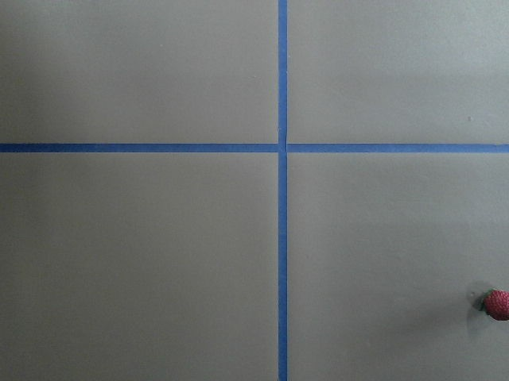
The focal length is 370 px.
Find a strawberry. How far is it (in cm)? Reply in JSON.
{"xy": [495, 302], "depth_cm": 37.9}
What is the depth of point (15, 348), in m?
0.40
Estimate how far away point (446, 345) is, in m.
0.40
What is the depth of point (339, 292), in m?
0.40
